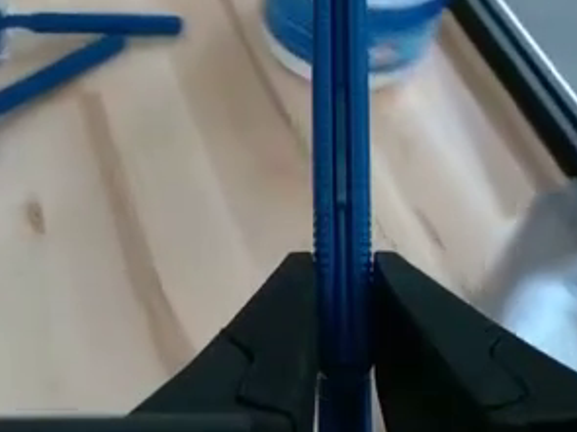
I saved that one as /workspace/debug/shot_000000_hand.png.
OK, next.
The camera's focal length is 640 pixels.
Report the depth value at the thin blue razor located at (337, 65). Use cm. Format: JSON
{"answer_cm": 10.7}
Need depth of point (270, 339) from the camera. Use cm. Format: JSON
{"answer_cm": 7.5}
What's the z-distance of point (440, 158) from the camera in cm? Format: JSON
{"answer_cm": 35.4}
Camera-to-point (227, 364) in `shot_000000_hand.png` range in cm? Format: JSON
{"answer_cm": 6.9}
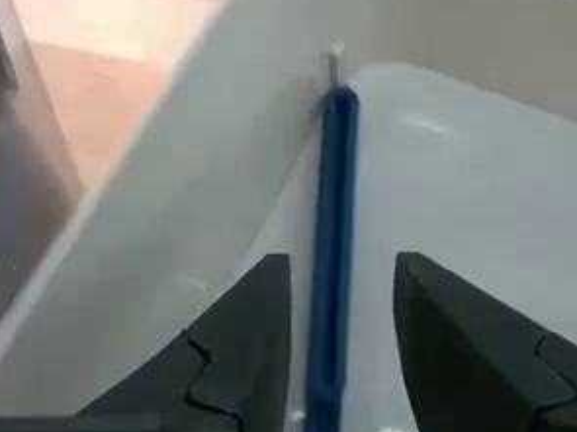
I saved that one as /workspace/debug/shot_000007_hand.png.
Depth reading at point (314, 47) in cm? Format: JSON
{"answer_cm": 16.3}
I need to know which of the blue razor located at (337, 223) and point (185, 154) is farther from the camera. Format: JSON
{"answer": "blue razor located at (337, 223)"}
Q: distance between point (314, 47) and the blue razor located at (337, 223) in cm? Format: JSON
{"answer_cm": 4.8}
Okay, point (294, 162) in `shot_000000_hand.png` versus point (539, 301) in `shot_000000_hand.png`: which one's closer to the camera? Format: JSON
{"answer": "point (539, 301) in `shot_000000_hand.png`"}
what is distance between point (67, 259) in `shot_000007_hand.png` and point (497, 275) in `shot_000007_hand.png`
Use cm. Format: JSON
{"answer_cm": 11.8}
